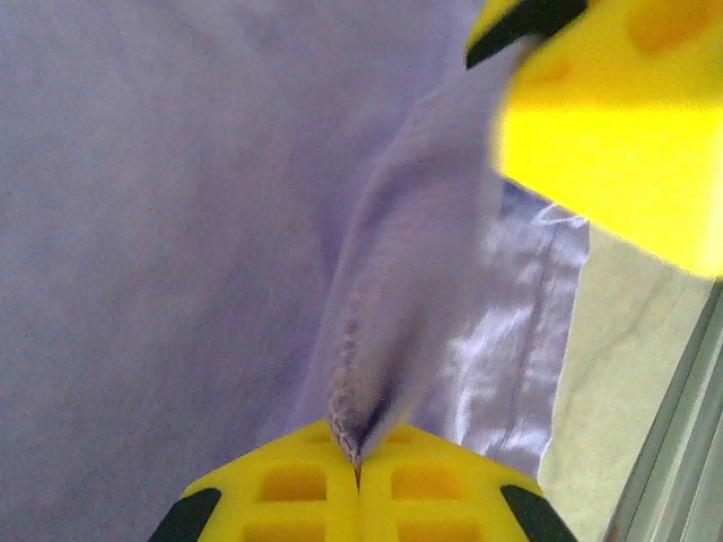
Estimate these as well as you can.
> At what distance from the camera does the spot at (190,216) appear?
13.5 centimeters
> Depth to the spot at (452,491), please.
7.0 centimeters
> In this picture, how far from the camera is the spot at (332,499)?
6.1 centimeters
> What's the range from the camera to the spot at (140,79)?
13.6 centimeters
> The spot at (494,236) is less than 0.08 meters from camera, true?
No
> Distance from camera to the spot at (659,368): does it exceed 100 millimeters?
Yes
